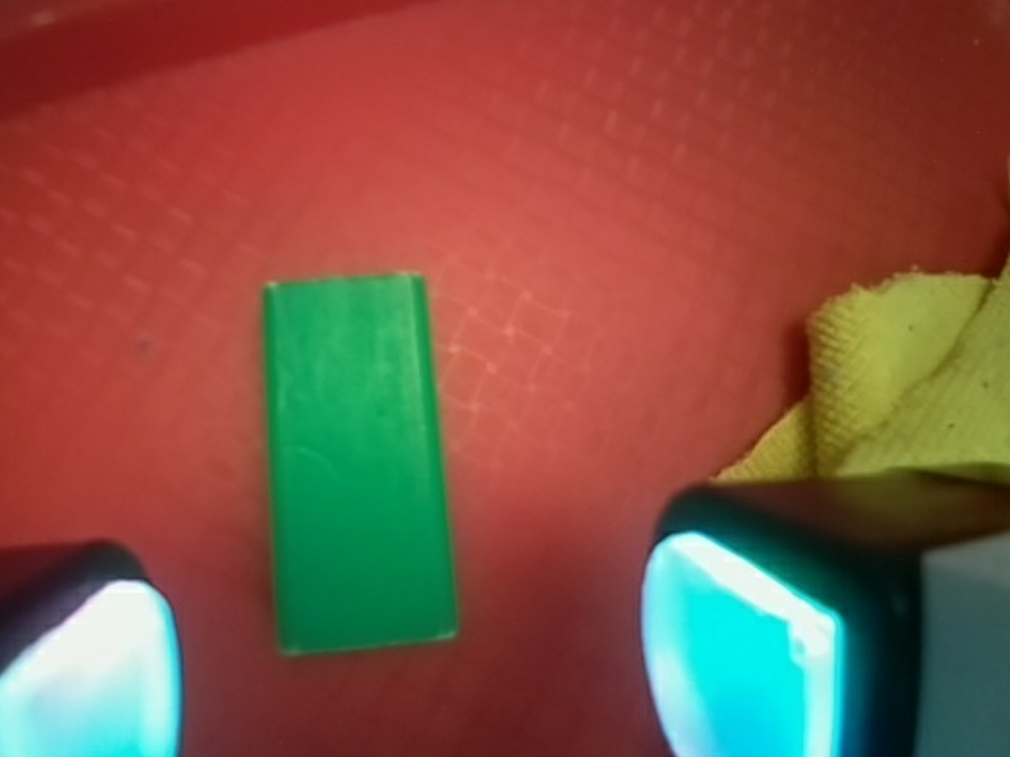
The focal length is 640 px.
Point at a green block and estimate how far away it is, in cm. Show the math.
Location: (358, 487)
Opposite edges: (339, 279), (369, 646)
Apparent size = √((369 - 339)² + (646 - 279)²) = 368 px
Actual size ≈ 6.7 cm
Distance from the camera = focal length × actual size / apparent size = 640 × 6.7 / 368 = 11.7 cm
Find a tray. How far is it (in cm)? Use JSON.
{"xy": [653, 101], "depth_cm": 14.8}
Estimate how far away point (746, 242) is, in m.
0.142
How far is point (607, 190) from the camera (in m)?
0.143
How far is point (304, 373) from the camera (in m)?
0.119
